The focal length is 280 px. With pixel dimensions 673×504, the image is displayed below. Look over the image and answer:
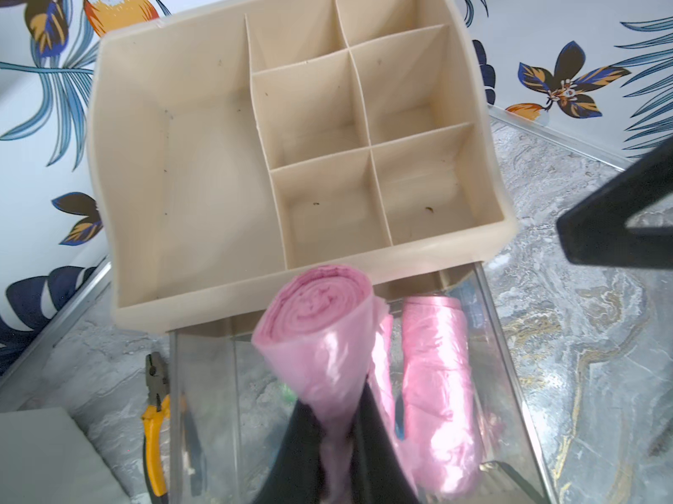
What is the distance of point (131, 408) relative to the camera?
37.6 centimetres

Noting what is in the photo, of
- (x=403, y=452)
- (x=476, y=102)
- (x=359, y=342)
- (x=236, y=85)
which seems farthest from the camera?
(x=236, y=85)

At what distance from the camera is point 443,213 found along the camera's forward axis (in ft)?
0.522

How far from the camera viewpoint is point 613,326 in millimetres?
335

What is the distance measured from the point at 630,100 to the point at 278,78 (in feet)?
1.656

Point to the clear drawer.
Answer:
[513, 370]

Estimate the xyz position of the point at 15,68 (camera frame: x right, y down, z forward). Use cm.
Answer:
(-33.9, -18.2, 29.1)

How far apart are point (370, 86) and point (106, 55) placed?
0.515ft

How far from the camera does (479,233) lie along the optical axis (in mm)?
128

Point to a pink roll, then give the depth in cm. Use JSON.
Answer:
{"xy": [317, 323], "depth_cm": 8.2}

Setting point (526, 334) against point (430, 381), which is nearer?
point (430, 381)

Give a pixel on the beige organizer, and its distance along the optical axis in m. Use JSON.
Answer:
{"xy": [185, 174], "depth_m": 0.192}

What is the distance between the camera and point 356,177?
0.519 feet

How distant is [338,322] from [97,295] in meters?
0.513

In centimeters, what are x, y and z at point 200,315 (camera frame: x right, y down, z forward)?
(-7.1, 3.1, 15.1)

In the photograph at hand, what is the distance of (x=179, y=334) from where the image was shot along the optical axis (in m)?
0.171

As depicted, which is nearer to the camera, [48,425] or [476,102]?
[476,102]

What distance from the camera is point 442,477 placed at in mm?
157

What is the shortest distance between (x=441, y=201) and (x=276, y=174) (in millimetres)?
94

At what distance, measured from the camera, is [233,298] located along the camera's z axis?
0.459 ft
